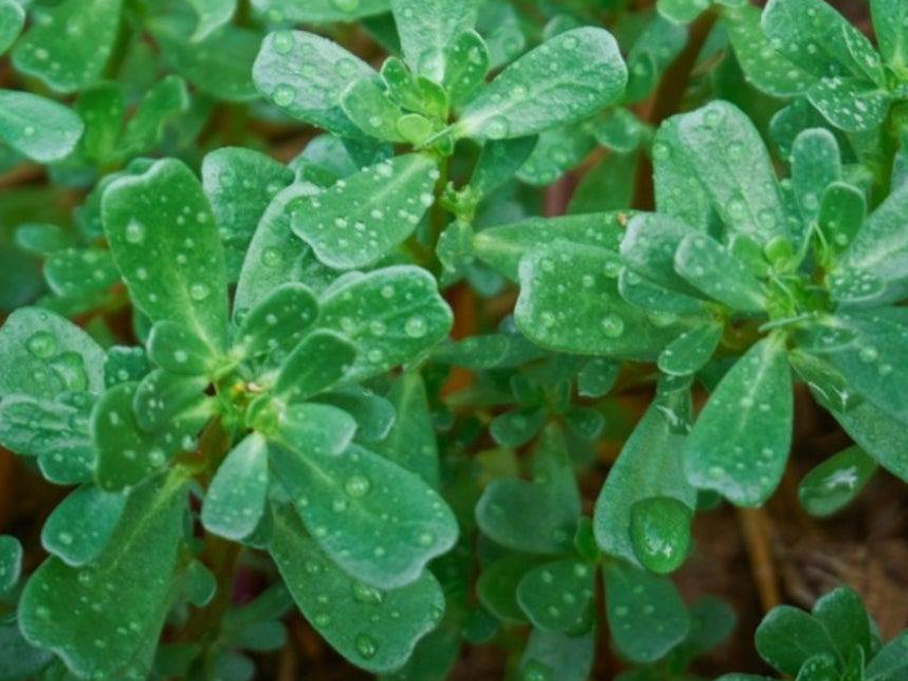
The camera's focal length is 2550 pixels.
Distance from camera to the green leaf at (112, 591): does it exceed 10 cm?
Yes
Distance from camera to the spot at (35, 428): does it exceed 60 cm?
No
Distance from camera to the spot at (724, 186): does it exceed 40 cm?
No
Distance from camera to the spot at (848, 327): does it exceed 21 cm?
Yes
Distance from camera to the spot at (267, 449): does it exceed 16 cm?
Yes
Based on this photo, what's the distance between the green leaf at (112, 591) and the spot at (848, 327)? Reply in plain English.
The straight-line distance between the green leaf at (112, 591) and the spot at (848, 327) is 8.7 cm.
